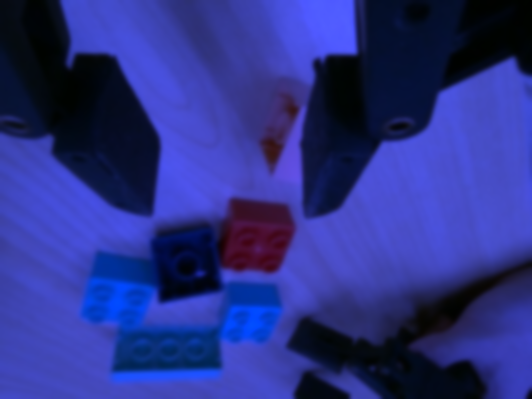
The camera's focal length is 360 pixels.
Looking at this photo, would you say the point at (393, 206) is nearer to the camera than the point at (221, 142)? no
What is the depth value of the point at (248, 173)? 175 mm
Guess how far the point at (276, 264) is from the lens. 184 mm
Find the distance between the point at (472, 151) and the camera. 195 mm
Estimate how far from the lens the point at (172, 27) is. 131 mm
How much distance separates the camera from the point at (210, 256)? 184 mm
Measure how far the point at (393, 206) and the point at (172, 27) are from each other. 148 mm
